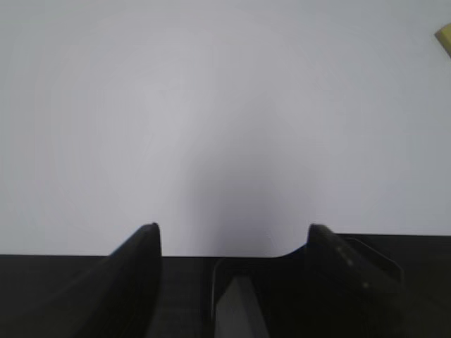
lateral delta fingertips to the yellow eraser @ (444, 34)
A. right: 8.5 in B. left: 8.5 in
A.
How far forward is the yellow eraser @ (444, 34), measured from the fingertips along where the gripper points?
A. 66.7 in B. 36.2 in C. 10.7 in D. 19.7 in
C.
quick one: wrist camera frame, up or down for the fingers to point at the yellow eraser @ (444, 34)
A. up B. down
A.
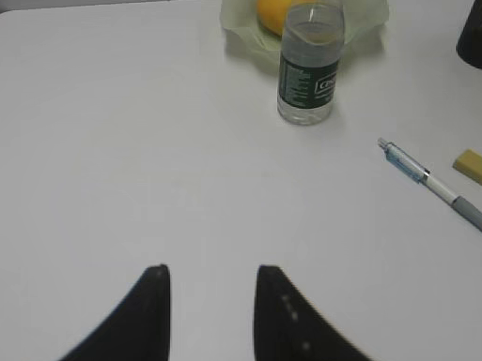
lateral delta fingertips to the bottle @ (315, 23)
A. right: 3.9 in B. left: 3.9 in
A.
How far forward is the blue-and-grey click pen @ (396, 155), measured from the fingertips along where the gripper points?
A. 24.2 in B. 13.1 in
B.
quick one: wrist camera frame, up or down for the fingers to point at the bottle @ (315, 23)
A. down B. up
B.
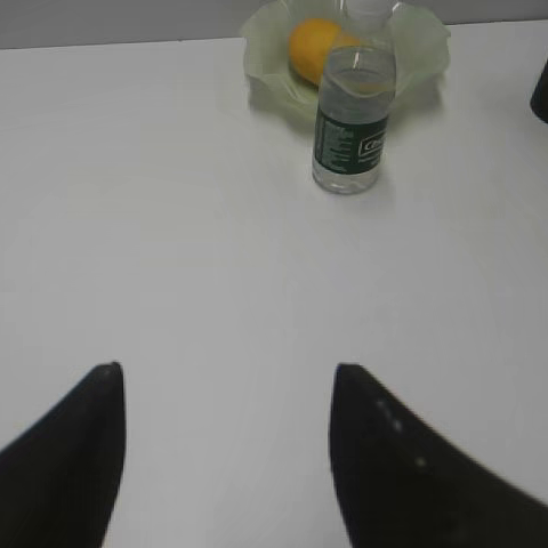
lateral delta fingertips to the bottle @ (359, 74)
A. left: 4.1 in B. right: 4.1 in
B.
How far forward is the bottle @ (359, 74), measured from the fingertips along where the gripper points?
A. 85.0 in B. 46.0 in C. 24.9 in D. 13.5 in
D.
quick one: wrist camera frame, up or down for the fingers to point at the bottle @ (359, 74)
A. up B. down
A.
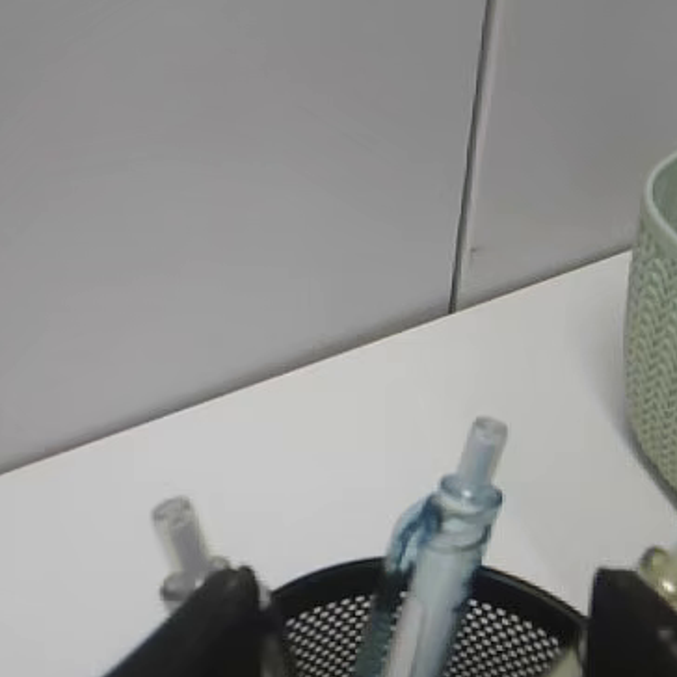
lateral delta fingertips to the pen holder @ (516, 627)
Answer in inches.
Right: 0.7 in.
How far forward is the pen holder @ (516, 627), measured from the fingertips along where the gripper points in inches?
1.2 in.
